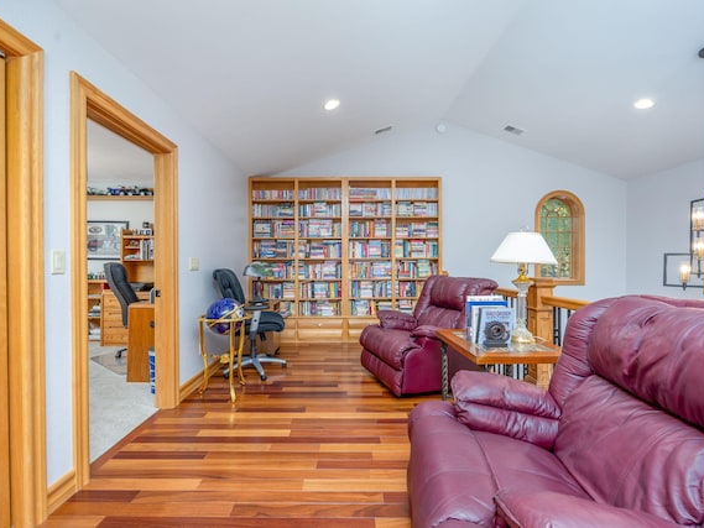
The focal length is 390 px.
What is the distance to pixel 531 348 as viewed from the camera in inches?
94.6

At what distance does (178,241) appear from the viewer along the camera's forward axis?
3.04m

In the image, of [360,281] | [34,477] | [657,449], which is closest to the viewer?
[657,449]

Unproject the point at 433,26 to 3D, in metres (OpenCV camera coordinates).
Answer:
(0.62, -1.80, 2.98)

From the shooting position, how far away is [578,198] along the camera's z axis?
589 centimetres

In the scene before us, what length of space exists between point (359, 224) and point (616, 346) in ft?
14.0

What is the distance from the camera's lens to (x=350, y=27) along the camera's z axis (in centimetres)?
265

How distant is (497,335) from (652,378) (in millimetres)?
1304

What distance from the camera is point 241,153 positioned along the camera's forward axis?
172 inches

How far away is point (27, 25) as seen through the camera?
5.16ft

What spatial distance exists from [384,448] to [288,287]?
3415mm

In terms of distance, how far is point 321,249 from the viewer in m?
5.43

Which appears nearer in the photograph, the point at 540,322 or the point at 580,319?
the point at 580,319

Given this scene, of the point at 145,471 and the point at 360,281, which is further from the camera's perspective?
the point at 360,281

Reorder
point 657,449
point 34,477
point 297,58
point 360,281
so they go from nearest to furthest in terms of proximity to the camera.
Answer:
point 657,449 < point 34,477 < point 297,58 < point 360,281

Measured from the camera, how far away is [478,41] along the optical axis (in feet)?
11.2

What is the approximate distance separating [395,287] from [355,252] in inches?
28.6

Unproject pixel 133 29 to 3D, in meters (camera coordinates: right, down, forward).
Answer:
(-1.16, -1.25, 2.05)

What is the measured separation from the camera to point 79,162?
1872 mm

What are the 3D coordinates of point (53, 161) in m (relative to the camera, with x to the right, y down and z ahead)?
(-1.34, -0.46, 1.72)

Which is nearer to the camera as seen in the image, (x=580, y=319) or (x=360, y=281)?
(x=580, y=319)

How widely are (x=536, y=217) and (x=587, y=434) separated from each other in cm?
502

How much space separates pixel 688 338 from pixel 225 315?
2782 mm
